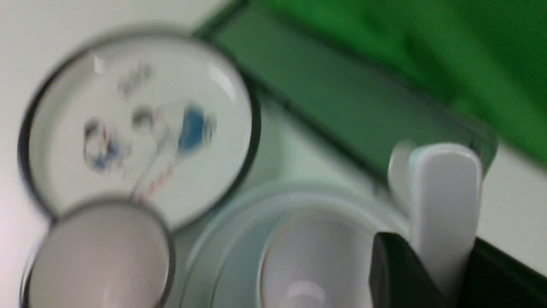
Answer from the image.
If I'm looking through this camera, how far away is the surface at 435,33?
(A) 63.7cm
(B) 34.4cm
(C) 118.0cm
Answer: (B)
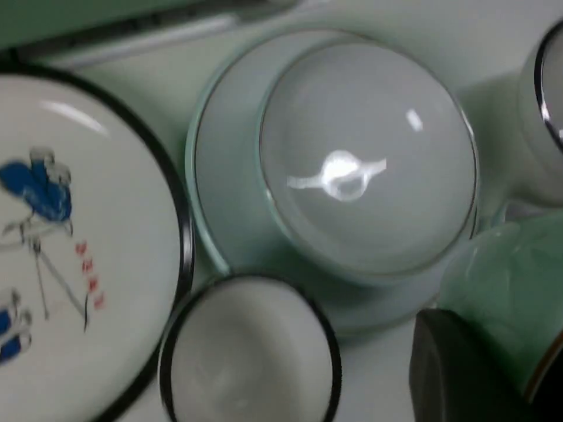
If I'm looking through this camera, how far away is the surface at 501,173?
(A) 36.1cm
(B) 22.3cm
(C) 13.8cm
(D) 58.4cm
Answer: (A)
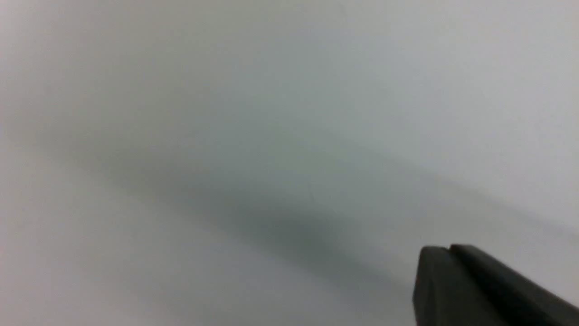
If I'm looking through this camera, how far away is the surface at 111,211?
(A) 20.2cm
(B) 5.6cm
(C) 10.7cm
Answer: (A)
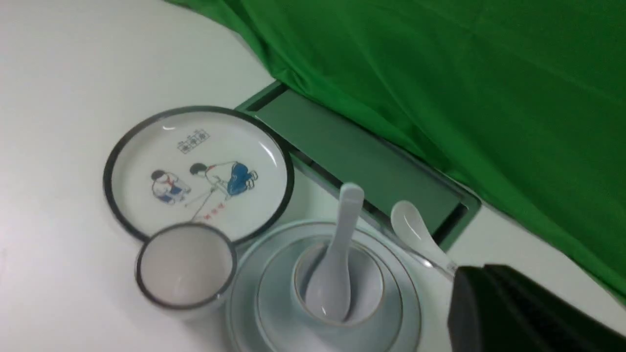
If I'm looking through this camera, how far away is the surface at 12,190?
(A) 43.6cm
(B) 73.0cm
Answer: (A)
